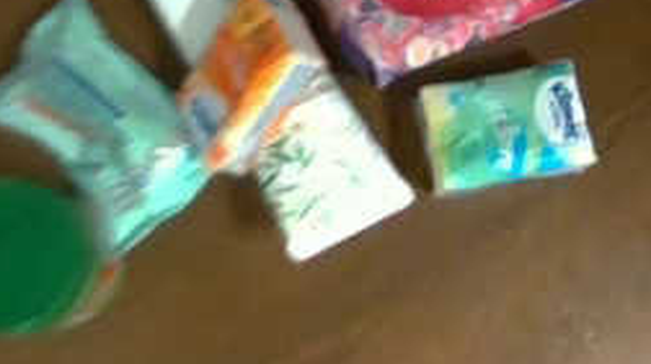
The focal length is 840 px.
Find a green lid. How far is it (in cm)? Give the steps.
Pixel: (14, 259)
Opposite edges: (14, 179), (14, 331)
Size in pixels = 331 - 179 = 152 px
Physical size ≈ 6.4 cm
Depth = focal length * physical size / size in pixels = 840 * 6.4 / 152 = 35.4 cm
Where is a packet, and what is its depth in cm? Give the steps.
Pixel: (78, 96)
Opposite edges: (24, 50), (185, 203)
Size in pixels = sqrt((185 - 24)^2 + (203 - 50)^2) = 222 px
Physical size ≈ 11.9 cm
Depth = focal length * physical size / size in pixels = 840 * 11.9 / 222 = 45.0 cm
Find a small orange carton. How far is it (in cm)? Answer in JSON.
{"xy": [262, 63], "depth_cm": 36.4}
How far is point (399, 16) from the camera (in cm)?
38.5
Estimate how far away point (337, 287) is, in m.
0.424
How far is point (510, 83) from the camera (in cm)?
40.7
